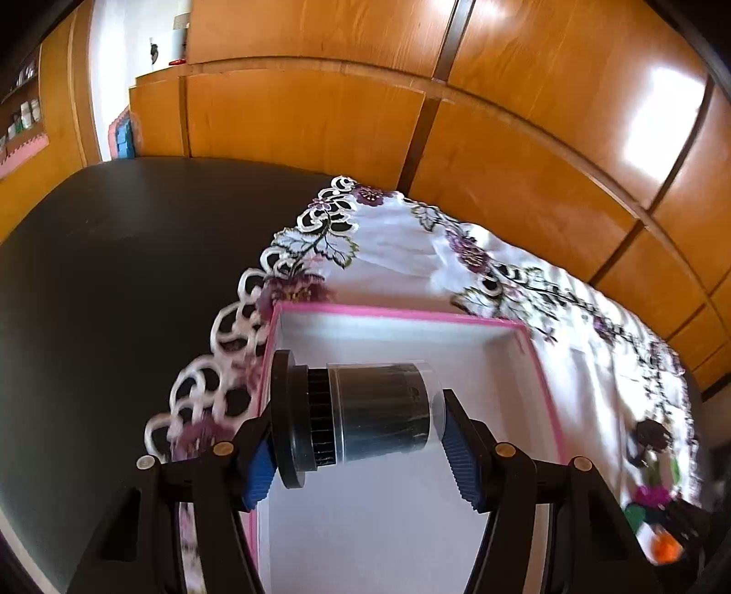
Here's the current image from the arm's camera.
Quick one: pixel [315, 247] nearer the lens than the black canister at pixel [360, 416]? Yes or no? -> No
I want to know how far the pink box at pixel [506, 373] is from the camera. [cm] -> Maybe 20.0 cm.
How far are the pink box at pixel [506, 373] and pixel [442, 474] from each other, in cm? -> Close to 9.8 cm.
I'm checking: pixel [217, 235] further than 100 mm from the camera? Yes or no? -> Yes
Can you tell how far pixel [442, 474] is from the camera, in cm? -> Estimated at 15.0 cm.
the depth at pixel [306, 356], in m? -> 0.181 m or so.
